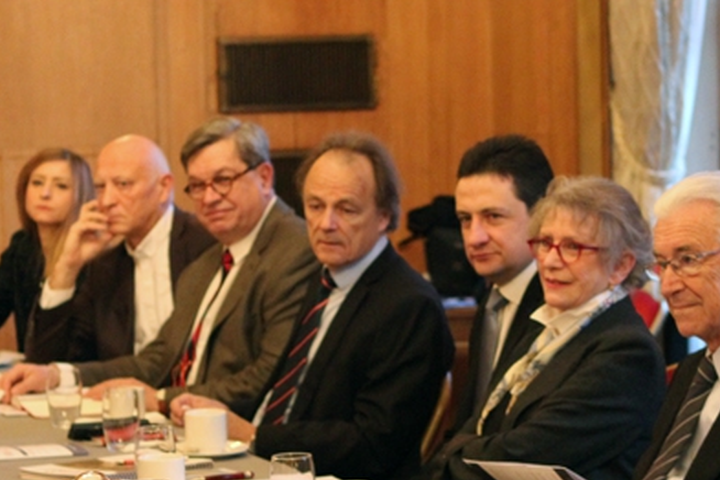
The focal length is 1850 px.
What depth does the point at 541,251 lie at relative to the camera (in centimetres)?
392

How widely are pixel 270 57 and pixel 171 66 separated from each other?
1.24 ft

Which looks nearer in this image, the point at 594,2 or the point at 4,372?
the point at 4,372

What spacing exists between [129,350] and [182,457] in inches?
99.3

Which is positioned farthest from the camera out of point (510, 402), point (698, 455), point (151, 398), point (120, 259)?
point (120, 259)

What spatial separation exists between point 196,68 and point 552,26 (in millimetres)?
1356

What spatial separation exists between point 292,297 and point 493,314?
0.83 meters

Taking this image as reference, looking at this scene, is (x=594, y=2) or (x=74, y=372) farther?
(x=594, y=2)

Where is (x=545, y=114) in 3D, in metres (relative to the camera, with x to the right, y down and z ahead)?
(0.70, -0.47, 6.98)

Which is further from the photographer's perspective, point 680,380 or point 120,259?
point 120,259

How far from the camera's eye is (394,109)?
23.5 feet

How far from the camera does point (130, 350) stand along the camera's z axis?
19.6ft

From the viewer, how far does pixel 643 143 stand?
6.39 meters

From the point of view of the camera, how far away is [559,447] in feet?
12.2

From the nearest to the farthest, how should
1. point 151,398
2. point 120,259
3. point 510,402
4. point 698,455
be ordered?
point 698,455, point 510,402, point 151,398, point 120,259

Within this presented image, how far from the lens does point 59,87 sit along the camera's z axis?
22.9 ft

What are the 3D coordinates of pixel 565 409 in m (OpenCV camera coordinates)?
(0.41, 0.34, 3.73)

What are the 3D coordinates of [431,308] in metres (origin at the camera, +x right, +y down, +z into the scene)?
(0.17, 0.17, 4.52)

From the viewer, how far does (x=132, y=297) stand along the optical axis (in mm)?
6005

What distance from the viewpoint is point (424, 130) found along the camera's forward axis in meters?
7.15

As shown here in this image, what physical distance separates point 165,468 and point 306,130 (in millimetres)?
3803

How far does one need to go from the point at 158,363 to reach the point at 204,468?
1757 millimetres

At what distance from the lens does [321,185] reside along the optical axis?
4667mm
